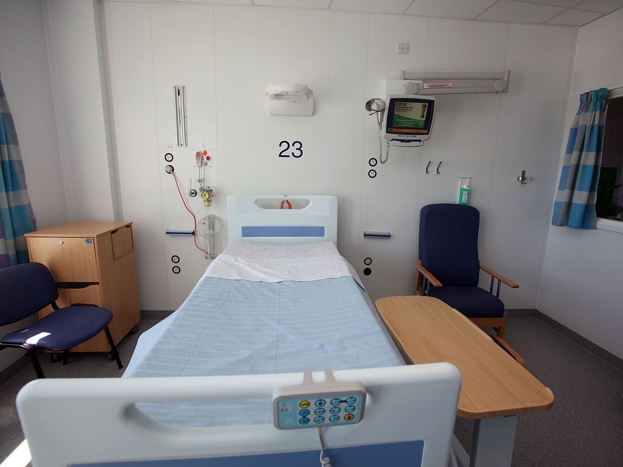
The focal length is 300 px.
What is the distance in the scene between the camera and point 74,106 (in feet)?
8.18

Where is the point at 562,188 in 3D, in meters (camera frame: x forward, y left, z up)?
(2.61, -2.19, 0.39)

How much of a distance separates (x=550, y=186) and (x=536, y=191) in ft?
0.50

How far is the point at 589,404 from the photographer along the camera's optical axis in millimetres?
1924

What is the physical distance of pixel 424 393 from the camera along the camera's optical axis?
674 mm

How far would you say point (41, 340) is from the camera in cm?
171

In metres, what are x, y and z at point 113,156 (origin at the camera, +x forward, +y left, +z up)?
(2.63, 1.74, 0.67)

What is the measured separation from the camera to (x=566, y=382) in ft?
6.92

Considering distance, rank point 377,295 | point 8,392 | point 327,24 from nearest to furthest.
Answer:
point 8,392
point 327,24
point 377,295

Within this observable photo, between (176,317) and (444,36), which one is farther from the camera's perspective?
(444,36)

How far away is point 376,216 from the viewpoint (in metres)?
2.79

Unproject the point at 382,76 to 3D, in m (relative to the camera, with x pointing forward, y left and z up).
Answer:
(2.57, -0.61, 1.35)

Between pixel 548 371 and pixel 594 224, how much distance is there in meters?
1.26

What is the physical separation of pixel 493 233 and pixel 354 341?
2.32 meters

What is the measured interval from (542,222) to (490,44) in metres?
1.71

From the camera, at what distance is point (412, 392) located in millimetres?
668

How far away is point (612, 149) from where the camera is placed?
109 inches

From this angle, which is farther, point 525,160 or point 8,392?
point 525,160

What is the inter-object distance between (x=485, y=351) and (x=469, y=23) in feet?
8.81

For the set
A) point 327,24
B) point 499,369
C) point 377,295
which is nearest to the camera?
point 499,369

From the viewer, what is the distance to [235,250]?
7.59 feet

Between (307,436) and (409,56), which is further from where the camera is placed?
(409,56)

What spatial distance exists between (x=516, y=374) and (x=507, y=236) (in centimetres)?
216
